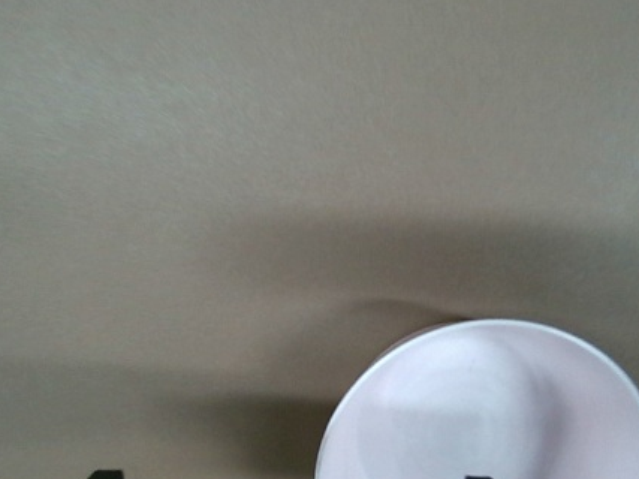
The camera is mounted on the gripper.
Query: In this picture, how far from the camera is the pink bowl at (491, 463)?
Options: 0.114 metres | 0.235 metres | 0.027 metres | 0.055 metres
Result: 0.235 metres
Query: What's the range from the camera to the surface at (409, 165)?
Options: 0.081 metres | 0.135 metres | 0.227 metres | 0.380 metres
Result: 0.227 metres
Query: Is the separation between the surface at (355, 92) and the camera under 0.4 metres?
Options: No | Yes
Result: Yes
